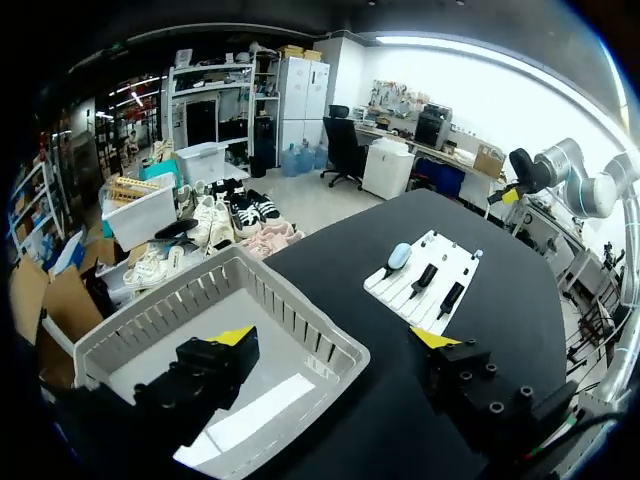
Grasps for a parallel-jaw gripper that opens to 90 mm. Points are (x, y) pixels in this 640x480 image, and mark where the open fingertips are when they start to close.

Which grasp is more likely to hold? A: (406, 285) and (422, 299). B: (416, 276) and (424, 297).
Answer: A

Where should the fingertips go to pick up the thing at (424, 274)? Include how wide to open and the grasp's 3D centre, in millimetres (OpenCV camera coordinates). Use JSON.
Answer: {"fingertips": [[411, 279], [430, 292]], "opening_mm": 41, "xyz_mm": [152, 60, 349]}

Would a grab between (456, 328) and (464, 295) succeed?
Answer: No

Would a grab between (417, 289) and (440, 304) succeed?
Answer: No

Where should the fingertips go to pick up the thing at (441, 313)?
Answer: [[438, 298], [456, 311]]

